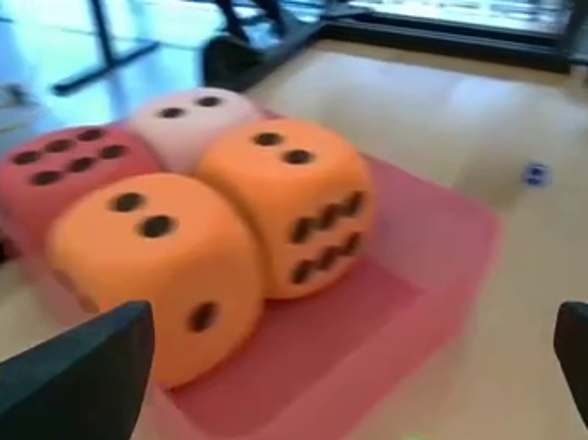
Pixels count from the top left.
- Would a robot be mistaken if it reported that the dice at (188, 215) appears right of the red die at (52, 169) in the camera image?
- No.
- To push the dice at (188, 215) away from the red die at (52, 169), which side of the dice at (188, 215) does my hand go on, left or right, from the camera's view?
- Left.
